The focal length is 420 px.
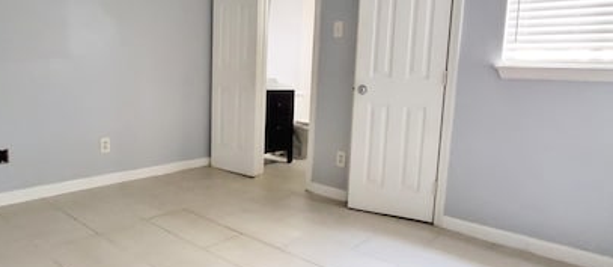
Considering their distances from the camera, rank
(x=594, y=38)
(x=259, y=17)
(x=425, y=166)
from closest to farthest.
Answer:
(x=594, y=38)
(x=425, y=166)
(x=259, y=17)

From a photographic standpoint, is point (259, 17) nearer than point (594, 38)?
No

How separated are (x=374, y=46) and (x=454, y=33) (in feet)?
1.64

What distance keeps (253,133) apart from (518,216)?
208cm

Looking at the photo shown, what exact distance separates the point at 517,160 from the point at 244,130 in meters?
2.14

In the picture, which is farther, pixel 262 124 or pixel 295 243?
pixel 262 124

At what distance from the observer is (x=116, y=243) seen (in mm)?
2264

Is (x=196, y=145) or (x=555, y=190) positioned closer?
(x=555, y=190)

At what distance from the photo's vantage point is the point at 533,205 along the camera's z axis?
8.02ft

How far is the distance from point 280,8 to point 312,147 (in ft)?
8.31

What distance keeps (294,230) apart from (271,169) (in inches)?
57.2

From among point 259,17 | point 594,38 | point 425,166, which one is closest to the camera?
point 594,38

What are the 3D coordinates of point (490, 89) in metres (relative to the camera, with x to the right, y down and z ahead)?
(1.06, -0.26, 2.49)

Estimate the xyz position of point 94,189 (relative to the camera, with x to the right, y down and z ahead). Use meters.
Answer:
(-1.65, 0.43, 3.16)

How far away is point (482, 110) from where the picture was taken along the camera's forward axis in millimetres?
2536

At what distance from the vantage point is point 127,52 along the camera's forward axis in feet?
10.6

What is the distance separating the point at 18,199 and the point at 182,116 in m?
1.42

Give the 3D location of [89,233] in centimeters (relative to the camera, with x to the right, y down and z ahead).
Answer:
(-126, 57, 238)

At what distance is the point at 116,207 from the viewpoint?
2.80 m

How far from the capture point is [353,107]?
298 cm

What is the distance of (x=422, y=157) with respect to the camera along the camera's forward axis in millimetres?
2746

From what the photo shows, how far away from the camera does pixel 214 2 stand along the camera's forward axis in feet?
12.2

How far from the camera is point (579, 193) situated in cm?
231
